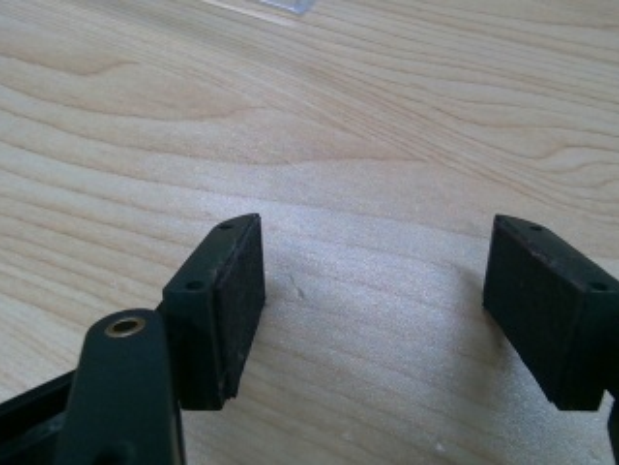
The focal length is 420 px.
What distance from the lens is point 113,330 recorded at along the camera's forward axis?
0.065 meters

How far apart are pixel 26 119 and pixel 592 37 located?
0.669ft

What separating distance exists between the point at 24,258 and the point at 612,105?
0.188 m

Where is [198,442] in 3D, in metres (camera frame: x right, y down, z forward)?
(-0.024, 0.046, 0.094)

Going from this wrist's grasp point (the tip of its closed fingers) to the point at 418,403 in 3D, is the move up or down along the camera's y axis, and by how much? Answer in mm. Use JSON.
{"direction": "down", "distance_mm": 33}

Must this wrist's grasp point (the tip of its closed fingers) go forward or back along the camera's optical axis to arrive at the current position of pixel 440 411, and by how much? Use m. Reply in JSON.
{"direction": "back", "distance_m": 0.018}

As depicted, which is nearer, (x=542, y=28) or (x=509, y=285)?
(x=509, y=285)

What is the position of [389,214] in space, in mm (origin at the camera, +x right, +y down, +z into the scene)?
(23, -5, 120)

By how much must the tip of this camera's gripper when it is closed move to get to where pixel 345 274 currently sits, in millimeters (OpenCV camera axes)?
(-8, 5, 0)

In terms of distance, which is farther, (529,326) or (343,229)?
(343,229)

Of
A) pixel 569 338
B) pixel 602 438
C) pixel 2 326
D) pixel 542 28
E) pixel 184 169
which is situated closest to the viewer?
pixel 569 338

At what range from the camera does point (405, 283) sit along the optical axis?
0.358 ft

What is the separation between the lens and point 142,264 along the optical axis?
0.117m

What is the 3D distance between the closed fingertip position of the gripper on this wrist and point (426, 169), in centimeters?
3.5

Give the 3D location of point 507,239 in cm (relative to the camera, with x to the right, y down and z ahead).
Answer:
(4.0, 0.1, 8.2)

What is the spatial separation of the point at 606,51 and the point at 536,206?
80 mm

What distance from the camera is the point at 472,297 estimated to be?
10.6 centimetres

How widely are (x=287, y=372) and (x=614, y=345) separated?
0.067 meters

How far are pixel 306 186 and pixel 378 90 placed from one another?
47mm

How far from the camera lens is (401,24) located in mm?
159

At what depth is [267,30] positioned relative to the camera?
0.161 metres

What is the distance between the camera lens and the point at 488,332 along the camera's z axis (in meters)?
0.101

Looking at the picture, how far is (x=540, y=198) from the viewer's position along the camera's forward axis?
11.9 cm

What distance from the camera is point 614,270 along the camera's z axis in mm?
107

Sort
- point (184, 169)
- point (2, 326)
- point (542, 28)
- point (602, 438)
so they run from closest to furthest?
point (602, 438), point (2, 326), point (184, 169), point (542, 28)

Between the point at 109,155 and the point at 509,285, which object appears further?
the point at 109,155
